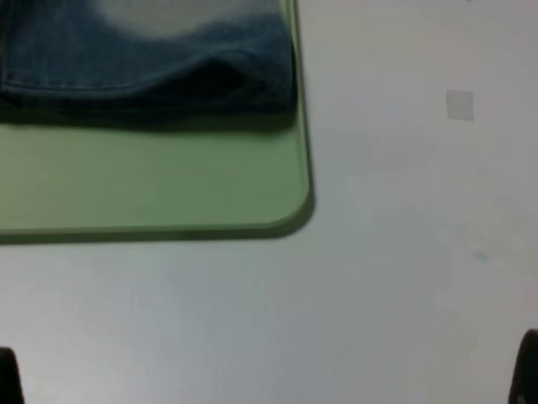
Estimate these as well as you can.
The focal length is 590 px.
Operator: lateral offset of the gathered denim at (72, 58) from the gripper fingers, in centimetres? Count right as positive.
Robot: -12.9
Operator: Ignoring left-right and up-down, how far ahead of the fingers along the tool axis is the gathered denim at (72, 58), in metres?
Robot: 0.364
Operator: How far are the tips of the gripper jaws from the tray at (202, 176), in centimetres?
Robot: 30.0
